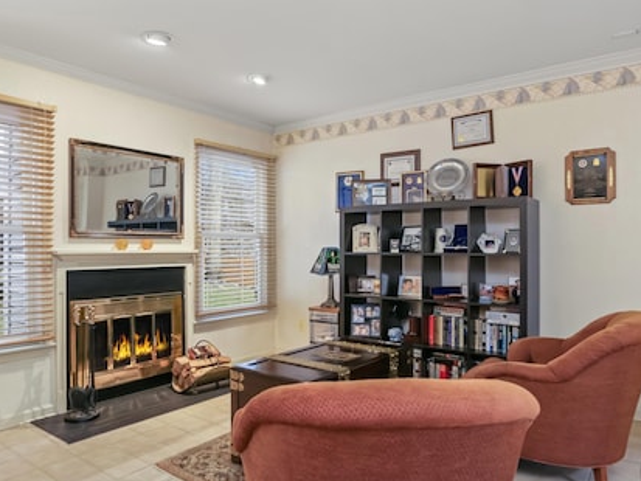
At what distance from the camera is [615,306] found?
349 centimetres

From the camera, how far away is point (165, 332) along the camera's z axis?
13.5 feet

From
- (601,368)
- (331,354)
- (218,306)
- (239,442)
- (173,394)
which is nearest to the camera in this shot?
(239,442)

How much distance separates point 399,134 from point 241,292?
2195 mm

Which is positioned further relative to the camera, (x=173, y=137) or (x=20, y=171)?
(x=173, y=137)

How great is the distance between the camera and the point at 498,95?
13.0ft

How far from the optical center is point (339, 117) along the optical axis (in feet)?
15.9

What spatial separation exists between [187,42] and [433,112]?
218 centimetres

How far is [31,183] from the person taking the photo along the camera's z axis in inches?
127

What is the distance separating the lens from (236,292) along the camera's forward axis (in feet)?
15.9

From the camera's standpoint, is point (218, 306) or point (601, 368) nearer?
point (601, 368)

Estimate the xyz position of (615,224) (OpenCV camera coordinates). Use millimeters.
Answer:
(2048, -109, 3490)

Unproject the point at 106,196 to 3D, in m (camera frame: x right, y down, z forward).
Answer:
(-1.68, -0.34, 3.69)

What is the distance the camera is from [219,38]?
308 centimetres

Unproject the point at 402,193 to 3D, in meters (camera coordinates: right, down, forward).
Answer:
(0.71, -0.41, 4.28)

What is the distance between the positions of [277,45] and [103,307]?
2.32 metres

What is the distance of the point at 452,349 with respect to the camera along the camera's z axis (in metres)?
3.73

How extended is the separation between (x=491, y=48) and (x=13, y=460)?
3918 millimetres

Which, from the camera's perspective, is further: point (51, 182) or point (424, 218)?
point (424, 218)

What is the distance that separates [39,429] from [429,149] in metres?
3.69

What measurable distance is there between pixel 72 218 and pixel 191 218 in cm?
110

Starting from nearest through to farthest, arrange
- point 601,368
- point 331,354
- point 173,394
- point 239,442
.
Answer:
point 239,442 < point 601,368 < point 331,354 < point 173,394

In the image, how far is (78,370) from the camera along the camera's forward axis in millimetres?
3443
